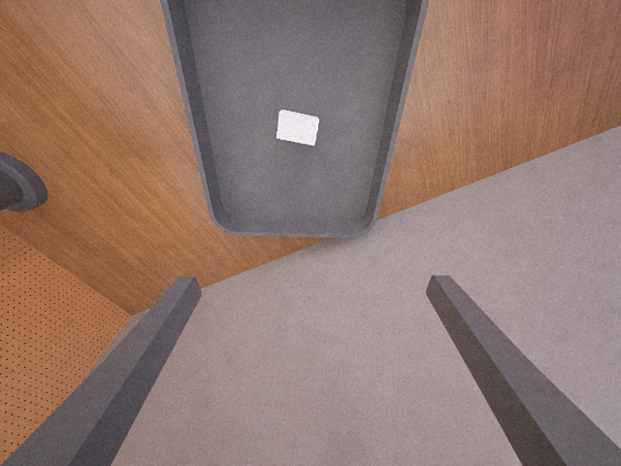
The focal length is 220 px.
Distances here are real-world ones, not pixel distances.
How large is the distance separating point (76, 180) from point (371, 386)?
496 millimetres

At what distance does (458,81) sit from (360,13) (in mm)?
150

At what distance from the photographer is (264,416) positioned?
218 mm

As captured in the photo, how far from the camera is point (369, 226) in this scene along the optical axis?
0.350 metres

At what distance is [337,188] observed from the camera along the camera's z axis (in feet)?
1.169

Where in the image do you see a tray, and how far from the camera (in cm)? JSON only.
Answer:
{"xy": [304, 75], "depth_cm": 27.4}

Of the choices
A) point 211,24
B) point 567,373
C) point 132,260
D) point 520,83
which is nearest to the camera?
point 567,373

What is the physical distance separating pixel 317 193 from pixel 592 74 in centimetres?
39.0

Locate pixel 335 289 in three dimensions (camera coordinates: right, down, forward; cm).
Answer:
(3.5, 8.0, 30.8)

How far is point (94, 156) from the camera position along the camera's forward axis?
1.058ft

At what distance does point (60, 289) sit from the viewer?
1.373 ft

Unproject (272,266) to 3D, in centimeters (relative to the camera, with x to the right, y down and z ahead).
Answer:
(-7.4, 6.5, 42.3)

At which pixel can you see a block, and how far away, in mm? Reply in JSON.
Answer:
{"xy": [297, 127], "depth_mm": 269}

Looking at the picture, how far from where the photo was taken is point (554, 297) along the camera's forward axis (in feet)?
0.632

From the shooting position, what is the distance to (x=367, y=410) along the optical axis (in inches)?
7.38

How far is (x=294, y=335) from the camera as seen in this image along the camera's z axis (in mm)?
278

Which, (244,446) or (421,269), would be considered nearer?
(244,446)

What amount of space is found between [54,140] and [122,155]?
3.43 inches

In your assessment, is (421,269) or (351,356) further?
(421,269)
